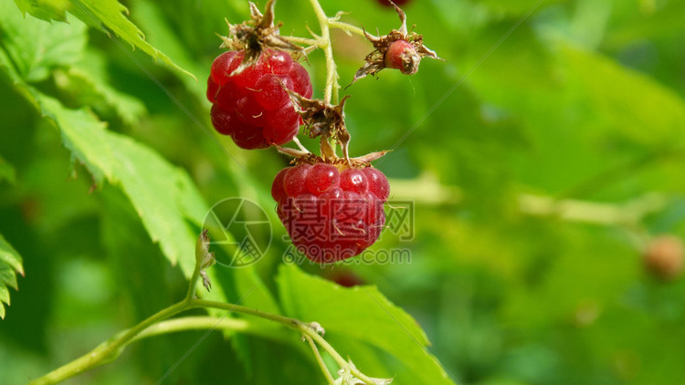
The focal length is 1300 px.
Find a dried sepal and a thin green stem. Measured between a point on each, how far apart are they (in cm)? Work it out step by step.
Dried sepal: pixel (395, 51), depth ~ 18.8 cm
Thin green stem: pixel (319, 14), depth ~ 19.1 cm
Gap across the image ~ 1.3 cm
Depth gap = 19.1 - 18.8 = 0.3 cm
Distance = sqrt(gap across the image**2 + depth gap**2) = sqrt(1.3**2 + 0.3**2) = 1.3 cm
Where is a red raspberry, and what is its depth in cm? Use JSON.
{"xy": [331, 209], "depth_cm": 18.6}
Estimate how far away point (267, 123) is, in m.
0.19
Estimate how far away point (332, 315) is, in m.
0.23
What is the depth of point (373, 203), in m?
0.19
